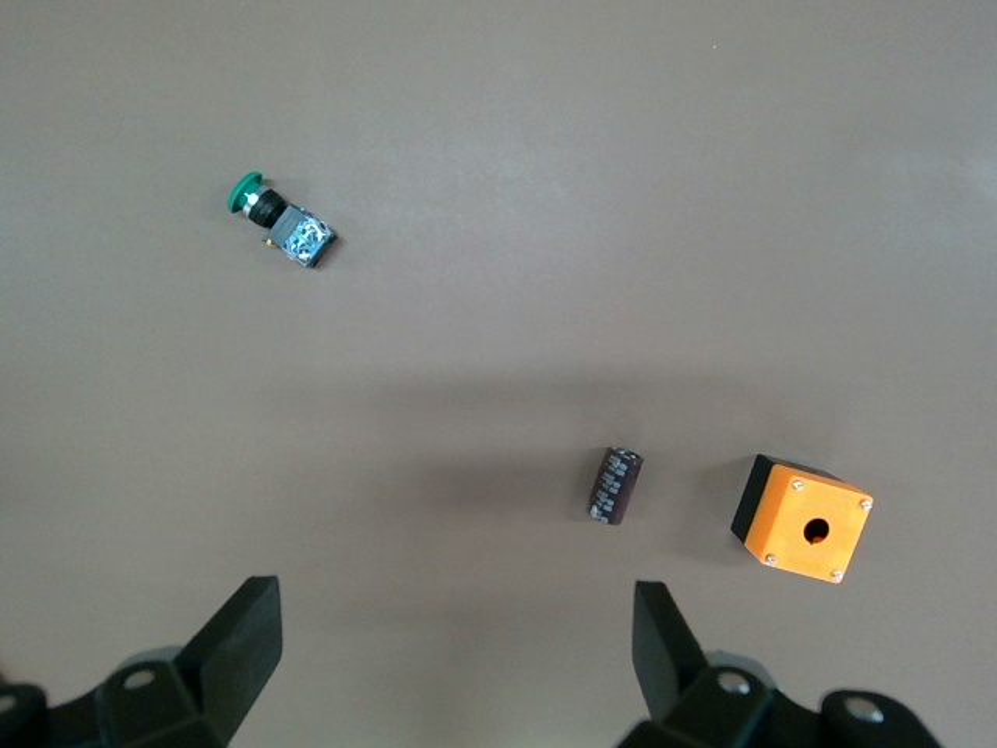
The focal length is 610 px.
the small black component seen at (x=620, y=463) depth - 51.3 cm
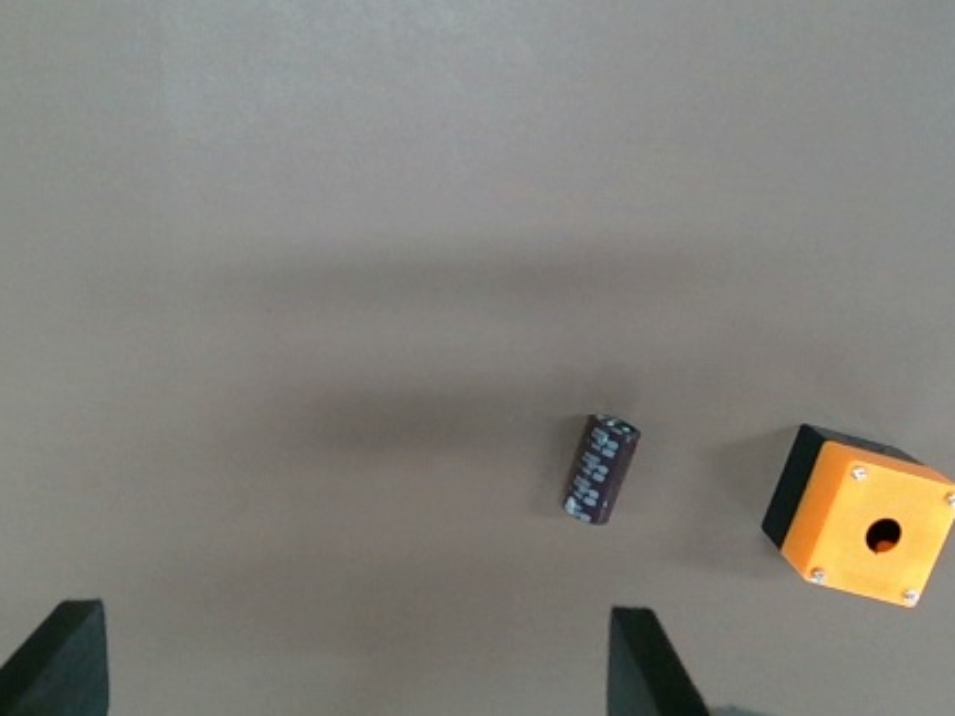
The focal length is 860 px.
the small black component seen at (x=610, y=440) depth - 51.8 cm
